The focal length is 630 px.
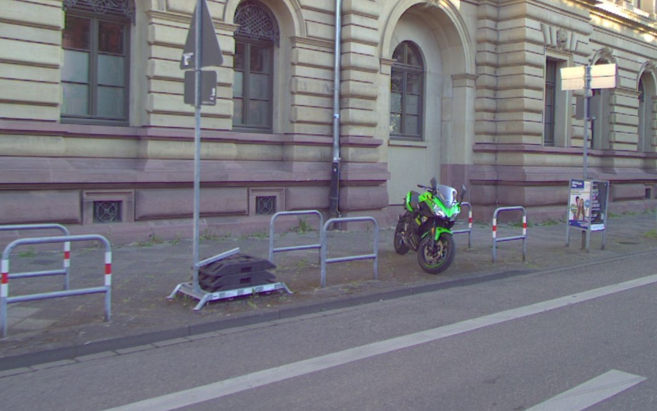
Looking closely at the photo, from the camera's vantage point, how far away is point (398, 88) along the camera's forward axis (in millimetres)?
14546

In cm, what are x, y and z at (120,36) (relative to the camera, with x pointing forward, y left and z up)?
(1068, 360, 281)

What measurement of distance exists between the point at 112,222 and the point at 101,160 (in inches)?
38.8

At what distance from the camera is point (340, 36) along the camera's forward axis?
12457 millimetres

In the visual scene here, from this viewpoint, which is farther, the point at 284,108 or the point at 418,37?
the point at 418,37

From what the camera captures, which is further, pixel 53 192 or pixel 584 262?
pixel 584 262

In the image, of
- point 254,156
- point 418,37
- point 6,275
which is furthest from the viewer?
point 418,37

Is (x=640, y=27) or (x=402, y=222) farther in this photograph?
(x=640, y=27)

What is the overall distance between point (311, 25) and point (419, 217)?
508cm

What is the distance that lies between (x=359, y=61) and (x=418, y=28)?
115 inches

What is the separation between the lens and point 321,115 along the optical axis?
1240cm

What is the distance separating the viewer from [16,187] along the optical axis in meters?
8.72

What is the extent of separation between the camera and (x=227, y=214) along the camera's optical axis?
1104 centimetres

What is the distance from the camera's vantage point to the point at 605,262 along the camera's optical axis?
408 inches

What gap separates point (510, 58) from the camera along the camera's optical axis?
1515 cm

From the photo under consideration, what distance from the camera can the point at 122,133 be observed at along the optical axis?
10.1 meters

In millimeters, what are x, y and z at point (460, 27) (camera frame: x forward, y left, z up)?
(14797, -3107, 4042)

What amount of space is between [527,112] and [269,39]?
6.58 meters

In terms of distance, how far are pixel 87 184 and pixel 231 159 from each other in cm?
260

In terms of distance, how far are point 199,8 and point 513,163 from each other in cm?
1084

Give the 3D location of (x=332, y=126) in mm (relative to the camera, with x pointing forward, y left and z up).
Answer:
(12664, -60, 1522)

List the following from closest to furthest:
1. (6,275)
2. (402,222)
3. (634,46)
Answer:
1. (6,275)
2. (402,222)
3. (634,46)

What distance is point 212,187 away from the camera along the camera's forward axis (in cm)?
1077
